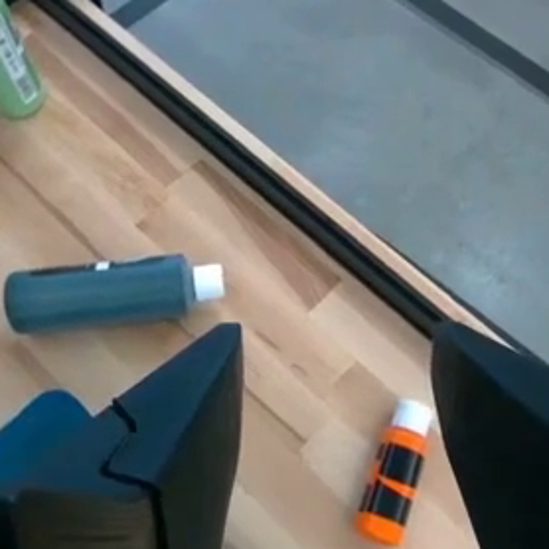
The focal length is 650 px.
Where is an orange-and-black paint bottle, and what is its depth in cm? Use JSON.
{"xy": [401, 451], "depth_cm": 45.7}
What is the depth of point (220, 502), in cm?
8.5
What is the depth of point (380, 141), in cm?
167.0
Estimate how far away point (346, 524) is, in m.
0.46
